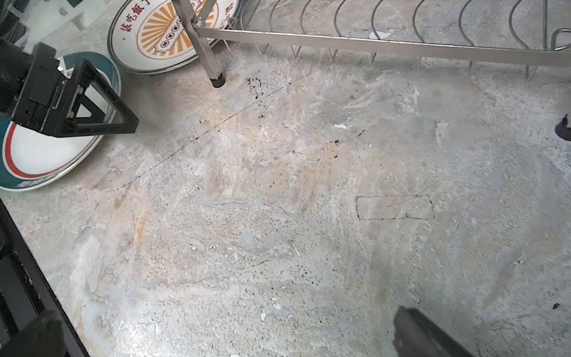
> Check which of the spot at (245, 26) and the spot at (53, 95) is farther from the camera.
The spot at (245, 26) sits farther back.
> Check which of the spot at (153, 193) and the spot at (152, 35) is farther from the camera.
The spot at (152, 35) sits farther back.
> Check which of the spot at (151, 310) and the spot at (338, 18) is farther from the camera.
The spot at (338, 18) sits farther back.
> How far is the spot at (64, 282) from where the picture was taken?
About 30.4 centimetres from the camera.
